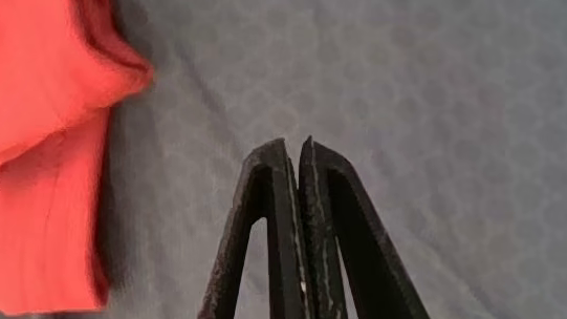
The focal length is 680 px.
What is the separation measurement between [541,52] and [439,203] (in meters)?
0.041

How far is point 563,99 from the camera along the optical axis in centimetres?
15.6

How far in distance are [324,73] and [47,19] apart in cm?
7.1

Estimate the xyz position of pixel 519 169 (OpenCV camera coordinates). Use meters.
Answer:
(0.054, 0.003, 0.161)

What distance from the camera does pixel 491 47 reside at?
0.532 feet

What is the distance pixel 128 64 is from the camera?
177mm

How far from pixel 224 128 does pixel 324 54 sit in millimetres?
33

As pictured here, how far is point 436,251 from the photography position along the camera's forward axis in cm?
16.7

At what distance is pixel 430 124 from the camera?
167 millimetres

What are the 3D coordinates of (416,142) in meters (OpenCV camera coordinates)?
(0.032, -0.004, 0.168)

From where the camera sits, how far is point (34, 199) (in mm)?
189

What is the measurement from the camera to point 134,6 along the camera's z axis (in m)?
0.188

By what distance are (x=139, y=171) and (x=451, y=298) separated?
0.091 m

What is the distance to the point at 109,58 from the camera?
171 mm

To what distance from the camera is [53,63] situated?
0.170 m

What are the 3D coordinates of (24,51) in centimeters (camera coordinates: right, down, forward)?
(-6.7, -2.8, 17.3)

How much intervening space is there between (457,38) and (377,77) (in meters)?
0.020
